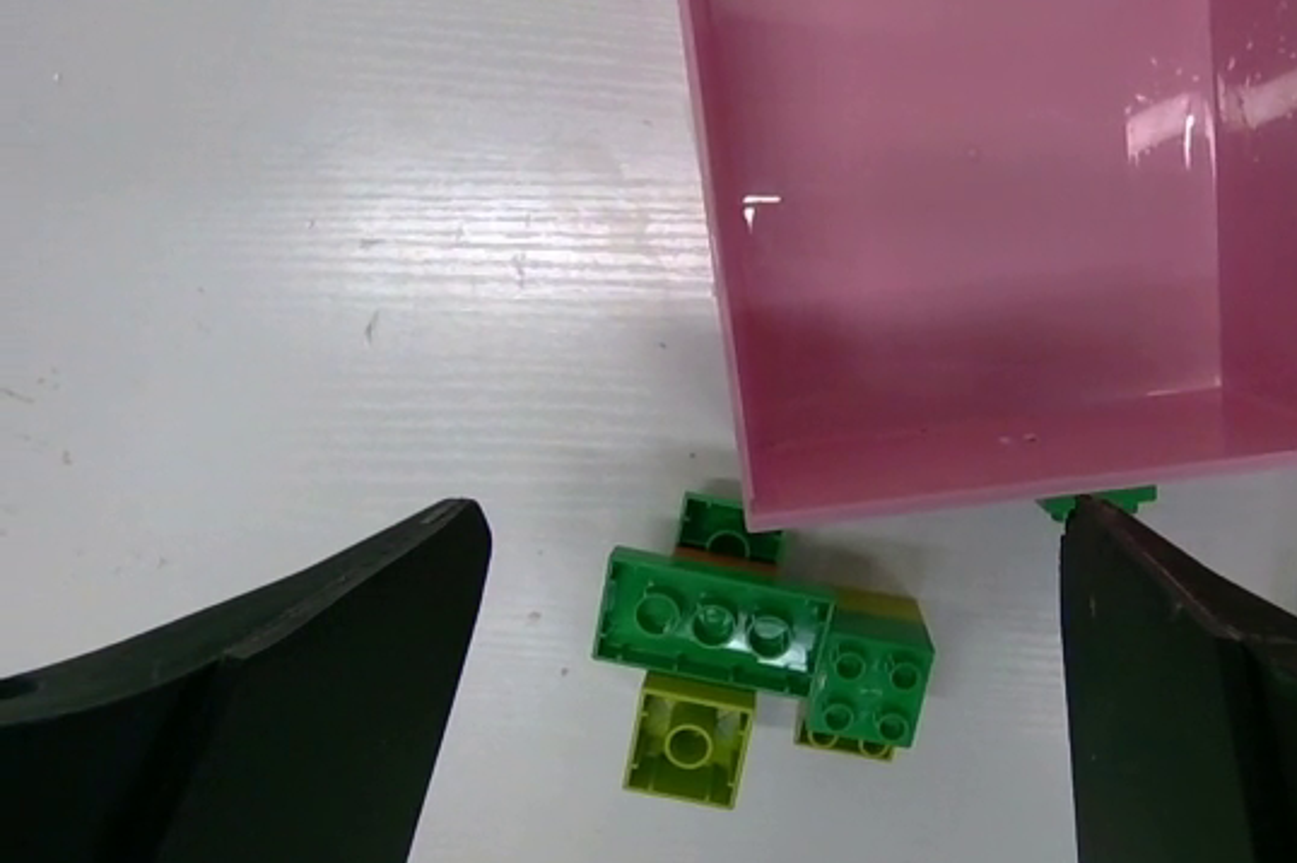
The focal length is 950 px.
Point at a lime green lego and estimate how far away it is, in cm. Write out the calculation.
Position in the image: (693, 724)
Edges: (638, 730), (747, 752)
Size in pixels = √((747 - 638)² + (752 - 730)²) = 111 px
True size ≈ 3.1 cm
Distance from the camera = focal length · true size / size in pixels = 950 · 3.1 / 111 = 26.5 cm
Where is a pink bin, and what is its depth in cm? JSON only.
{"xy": [1069, 225], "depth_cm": 28.1}
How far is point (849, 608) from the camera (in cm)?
28.8
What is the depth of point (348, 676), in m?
0.104
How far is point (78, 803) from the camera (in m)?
0.065
